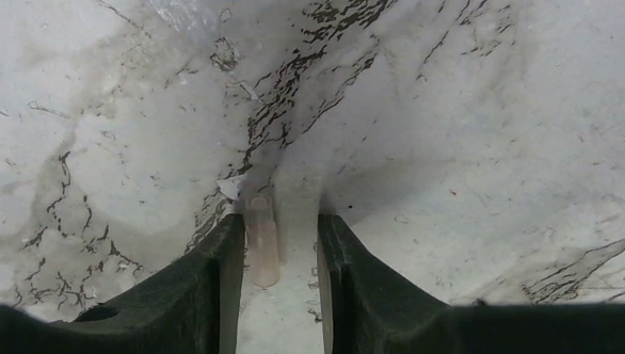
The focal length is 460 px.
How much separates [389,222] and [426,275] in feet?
0.092

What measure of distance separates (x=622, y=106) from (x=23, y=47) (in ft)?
0.525

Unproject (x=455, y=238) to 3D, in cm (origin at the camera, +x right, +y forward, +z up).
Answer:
(4.7, 15.3, -2.0)

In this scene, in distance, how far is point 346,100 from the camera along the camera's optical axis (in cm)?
12.5

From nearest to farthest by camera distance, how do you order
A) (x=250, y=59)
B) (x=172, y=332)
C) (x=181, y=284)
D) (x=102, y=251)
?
(x=172, y=332) → (x=181, y=284) → (x=250, y=59) → (x=102, y=251)

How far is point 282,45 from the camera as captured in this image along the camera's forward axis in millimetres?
117

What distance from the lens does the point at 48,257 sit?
0.166m

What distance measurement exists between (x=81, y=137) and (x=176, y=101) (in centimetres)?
3.3

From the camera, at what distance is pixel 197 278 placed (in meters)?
0.091

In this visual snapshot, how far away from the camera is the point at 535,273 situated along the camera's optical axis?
0.160 m

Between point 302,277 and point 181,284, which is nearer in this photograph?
point 181,284

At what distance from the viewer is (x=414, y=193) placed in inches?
5.61

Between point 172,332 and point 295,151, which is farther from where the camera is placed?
point 295,151

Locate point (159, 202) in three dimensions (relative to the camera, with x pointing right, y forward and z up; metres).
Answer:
(-0.050, 0.149, -0.008)

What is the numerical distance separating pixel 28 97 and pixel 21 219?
0.162ft

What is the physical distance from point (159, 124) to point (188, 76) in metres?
0.018

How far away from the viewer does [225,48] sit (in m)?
0.118

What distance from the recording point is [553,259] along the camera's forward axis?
6.15 inches

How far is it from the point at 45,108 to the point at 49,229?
49mm

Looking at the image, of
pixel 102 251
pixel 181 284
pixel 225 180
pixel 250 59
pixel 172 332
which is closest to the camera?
pixel 172 332

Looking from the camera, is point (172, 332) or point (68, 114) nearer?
point (172, 332)

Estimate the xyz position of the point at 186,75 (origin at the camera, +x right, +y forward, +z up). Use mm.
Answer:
(-34, 123, 27)

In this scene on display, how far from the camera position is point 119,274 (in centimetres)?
16.9
